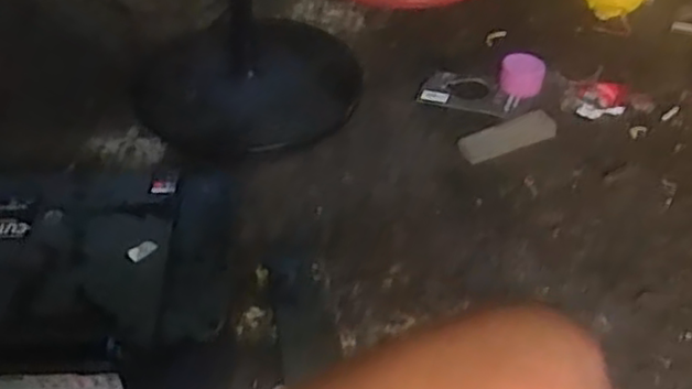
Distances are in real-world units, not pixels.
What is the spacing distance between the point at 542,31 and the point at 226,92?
23.97 inches

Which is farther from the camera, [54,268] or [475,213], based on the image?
[475,213]

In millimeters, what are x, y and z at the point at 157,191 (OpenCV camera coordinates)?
(-230, -4, 941)

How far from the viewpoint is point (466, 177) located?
3.773ft

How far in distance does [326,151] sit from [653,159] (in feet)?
1.628

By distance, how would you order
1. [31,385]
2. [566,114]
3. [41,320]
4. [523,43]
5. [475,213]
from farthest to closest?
[523,43]
[566,114]
[475,213]
[31,385]
[41,320]

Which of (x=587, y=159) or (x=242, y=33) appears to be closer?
(x=587, y=159)

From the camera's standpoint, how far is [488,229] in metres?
1.072

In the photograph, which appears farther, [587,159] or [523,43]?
[523,43]

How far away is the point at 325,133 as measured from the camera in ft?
4.062

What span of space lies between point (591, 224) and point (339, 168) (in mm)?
379

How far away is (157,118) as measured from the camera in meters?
1.251

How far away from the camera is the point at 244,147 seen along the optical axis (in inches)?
48.66

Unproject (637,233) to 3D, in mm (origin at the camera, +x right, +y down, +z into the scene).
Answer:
(413, 55, 1084)

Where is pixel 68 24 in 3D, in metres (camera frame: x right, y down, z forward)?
(-0.542, -0.332, 1.526)

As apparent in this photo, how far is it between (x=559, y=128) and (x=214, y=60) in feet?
1.900

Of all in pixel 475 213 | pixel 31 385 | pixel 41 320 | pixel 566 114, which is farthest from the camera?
pixel 566 114

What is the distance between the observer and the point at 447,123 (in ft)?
4.080

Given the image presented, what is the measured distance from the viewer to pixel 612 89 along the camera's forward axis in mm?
1256

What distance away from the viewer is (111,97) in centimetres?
153.2

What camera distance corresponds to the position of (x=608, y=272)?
3.391ft

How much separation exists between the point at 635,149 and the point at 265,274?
0.592m

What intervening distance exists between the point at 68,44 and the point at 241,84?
438mm
